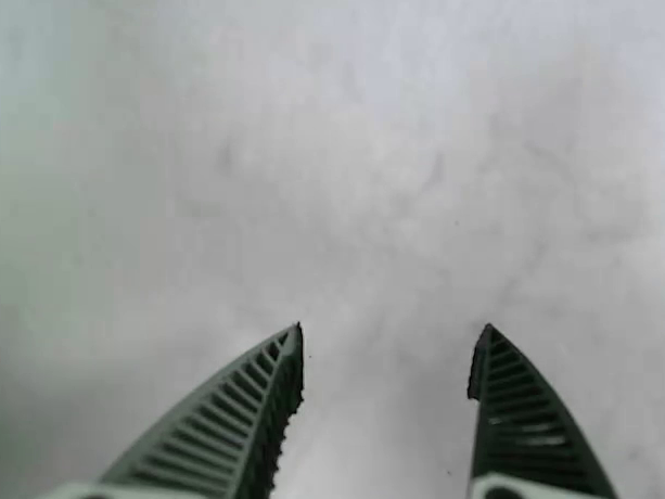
- Say whether the spot at pixel (635, 34) is located less than 10 inches from the camera that shot this.
- Yes.
- Am I right that the spot at pixel (558, 423) is closer to the camera than the spot at pixel (350, 79), or not?
- Yes.
- Compute the depth of the spot at pixel (257, 91) in camera coordinates. [inches]
- That's 6.1 inches.
- If I'm looking through this camera, how far away is the spot at pixel (229, 355) in inches?
- 6.1 inches or so.
- The spot at pixel (417, 289) closer than 10 inches to the lens?
- Yes.
- How far does the camera sit from the spot at pixel (283, 166) in inches?
- 6.1 inches from the camera.
- If you stretched a string from the spot at pixel (417, 289) straight to the spot at pixel (350, 79), how long would it be in inches?
- Close to 2.7 inches.
